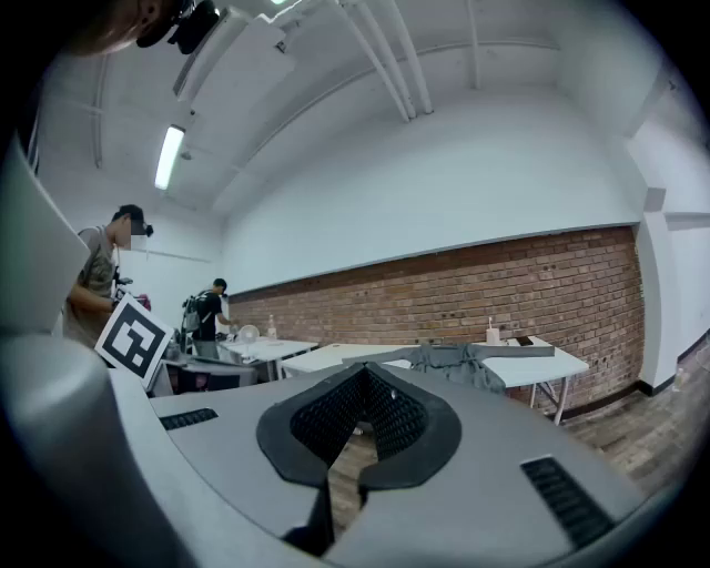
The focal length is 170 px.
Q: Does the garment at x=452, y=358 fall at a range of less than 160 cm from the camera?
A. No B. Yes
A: B
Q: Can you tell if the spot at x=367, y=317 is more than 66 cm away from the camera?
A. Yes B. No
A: A
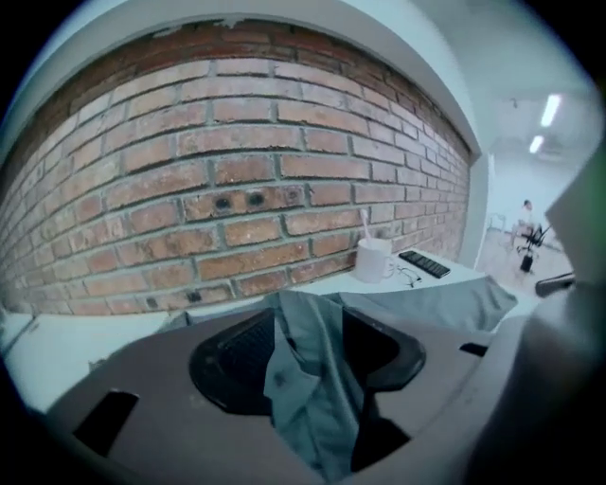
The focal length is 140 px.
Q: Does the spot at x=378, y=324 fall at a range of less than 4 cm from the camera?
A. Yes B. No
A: B
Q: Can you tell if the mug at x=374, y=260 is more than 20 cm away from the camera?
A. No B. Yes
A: B
